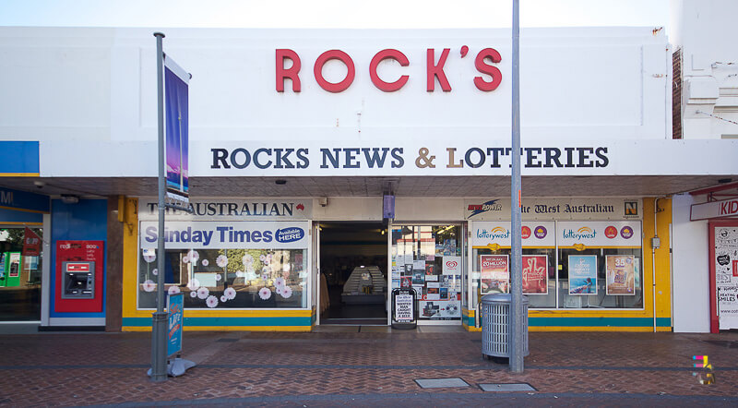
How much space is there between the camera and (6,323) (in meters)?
12.5

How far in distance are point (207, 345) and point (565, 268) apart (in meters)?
8.15

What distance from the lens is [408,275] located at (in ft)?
43.7

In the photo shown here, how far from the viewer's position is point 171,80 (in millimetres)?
8234

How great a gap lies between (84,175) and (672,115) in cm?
1179

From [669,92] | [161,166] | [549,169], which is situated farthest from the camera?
[669,92]

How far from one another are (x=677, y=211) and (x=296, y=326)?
9104mm

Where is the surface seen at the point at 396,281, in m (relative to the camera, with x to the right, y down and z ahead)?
(0.66, 1.87, 13.30)

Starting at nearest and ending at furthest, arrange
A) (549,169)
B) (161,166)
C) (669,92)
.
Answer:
(161,166), (549,169), (669,92)

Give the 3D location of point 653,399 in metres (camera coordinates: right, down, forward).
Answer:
(3.73, 2.56, 7.17)

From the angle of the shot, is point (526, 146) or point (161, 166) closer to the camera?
point (161, 166)

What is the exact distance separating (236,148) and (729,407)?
8.17m

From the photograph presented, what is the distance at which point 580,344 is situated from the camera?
11.0 metres

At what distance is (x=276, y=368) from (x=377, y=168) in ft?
12.4

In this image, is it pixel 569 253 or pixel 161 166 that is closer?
pixel 161 166

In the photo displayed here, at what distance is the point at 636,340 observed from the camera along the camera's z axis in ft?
37.8

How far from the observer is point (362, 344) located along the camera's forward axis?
11.0 meters

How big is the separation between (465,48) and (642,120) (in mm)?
4073

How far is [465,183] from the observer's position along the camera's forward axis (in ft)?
34.8

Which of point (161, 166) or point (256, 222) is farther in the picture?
point (256, 222)

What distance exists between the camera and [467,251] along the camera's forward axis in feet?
42.5

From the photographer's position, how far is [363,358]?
31.8ft

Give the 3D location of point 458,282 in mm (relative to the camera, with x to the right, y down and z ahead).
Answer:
(2157, 1911, 13258)
